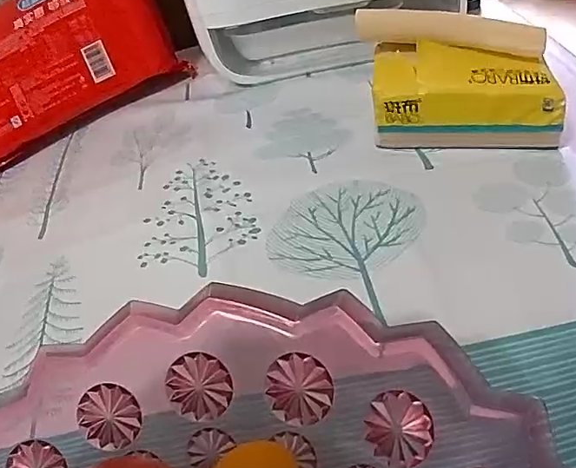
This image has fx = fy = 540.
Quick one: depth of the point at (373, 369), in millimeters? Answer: I'd say 187 mm.
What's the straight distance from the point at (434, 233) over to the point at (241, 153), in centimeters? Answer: Best guess: 17.5 cm.
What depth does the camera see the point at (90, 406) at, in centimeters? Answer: The depth is 20.9 cm.
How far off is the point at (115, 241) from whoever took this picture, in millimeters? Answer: The point at (115, 241) sits about 371 mm away.
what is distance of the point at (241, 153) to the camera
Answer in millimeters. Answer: About 417 mm.
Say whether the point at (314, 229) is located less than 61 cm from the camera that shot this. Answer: yes
